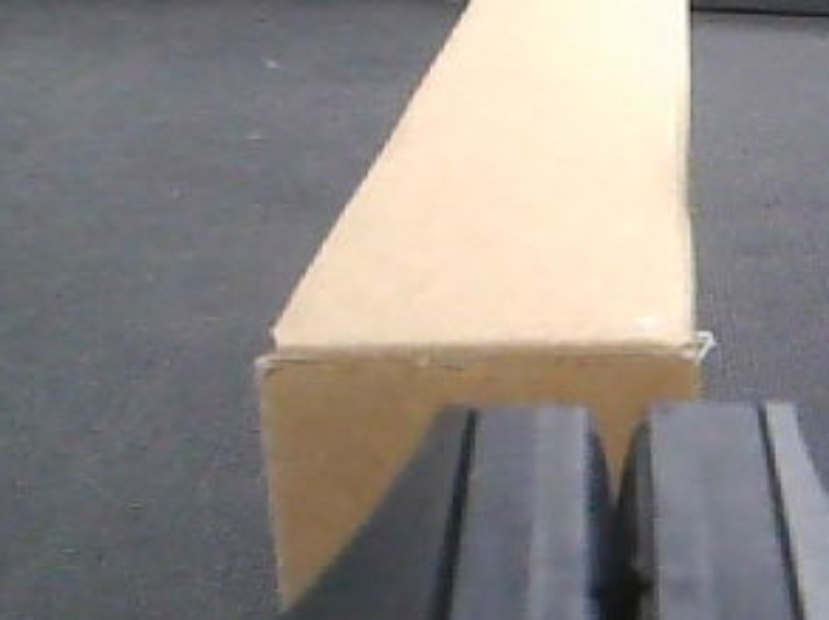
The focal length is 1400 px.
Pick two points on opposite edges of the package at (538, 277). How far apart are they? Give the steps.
True size ≈ 5.3 cm
Edges: (294, 290), (695, 269)
Apparent size = √((695 - 294)² + (290 - 269)²) = 402 px
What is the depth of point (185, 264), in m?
0.526
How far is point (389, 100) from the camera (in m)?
0.720
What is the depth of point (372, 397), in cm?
16.9
